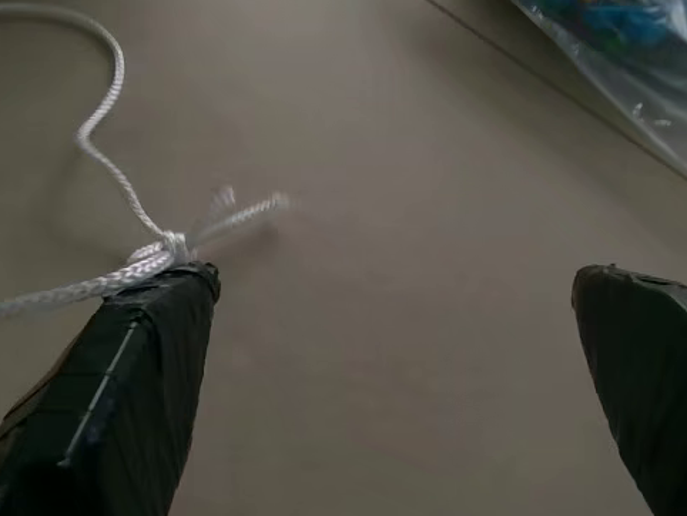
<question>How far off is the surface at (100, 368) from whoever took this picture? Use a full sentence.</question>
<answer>The surface at (100, 368) is at a depth of 0.06 metres.</answer>
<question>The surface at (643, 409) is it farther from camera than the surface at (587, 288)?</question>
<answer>no</answer>
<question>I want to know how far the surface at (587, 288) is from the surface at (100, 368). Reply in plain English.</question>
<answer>Straight-line distance, the surface at (587, 288) to the surface at (100, 368): 0.08 metres.</answer>
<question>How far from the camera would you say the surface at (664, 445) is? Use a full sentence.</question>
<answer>Along the camera's viewing axis, the surface at (664, 445) is 0.07 metres out.</answer>
